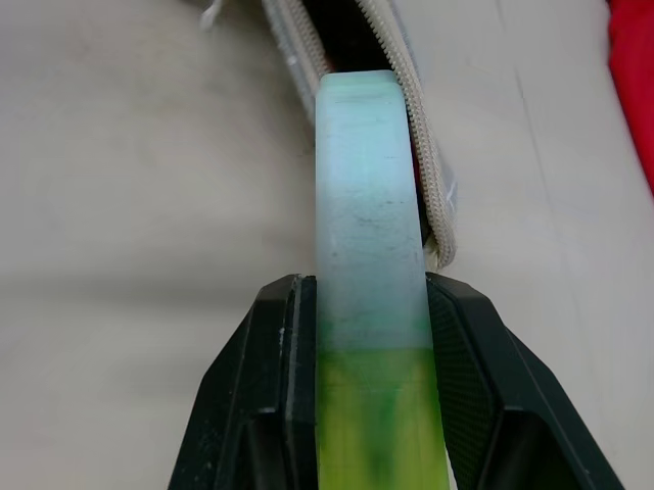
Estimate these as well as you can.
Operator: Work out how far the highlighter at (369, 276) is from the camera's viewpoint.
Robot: 8.7 cm
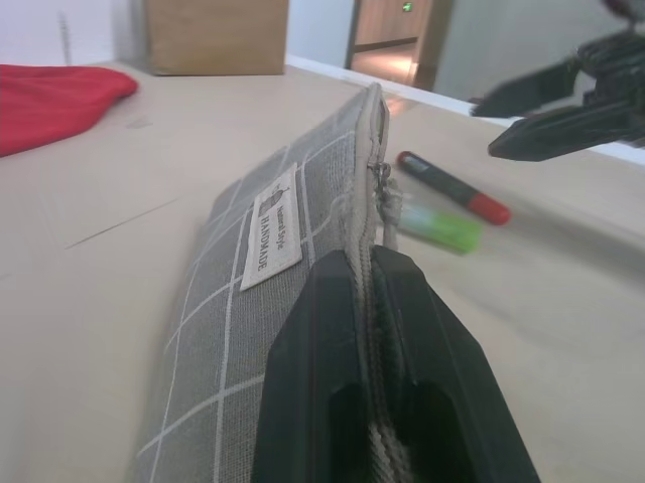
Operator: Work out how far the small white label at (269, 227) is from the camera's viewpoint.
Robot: 15.0 cm
